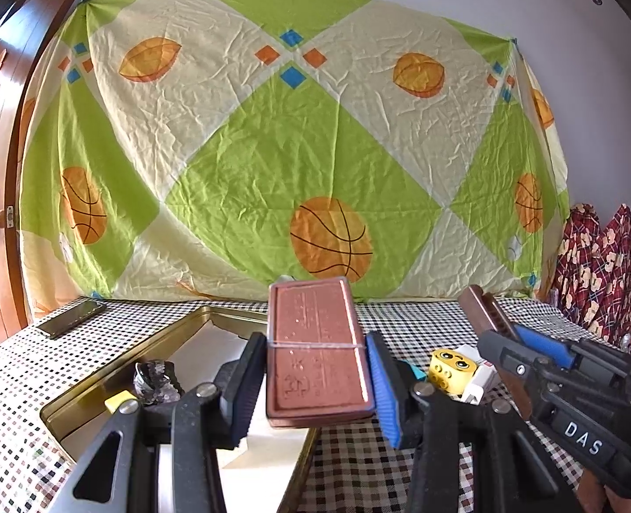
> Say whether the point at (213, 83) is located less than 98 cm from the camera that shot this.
Yes
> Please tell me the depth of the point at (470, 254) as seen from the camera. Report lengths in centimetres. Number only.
53.4
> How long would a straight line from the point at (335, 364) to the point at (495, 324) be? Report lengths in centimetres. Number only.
10.9
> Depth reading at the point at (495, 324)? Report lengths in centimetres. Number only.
13.6
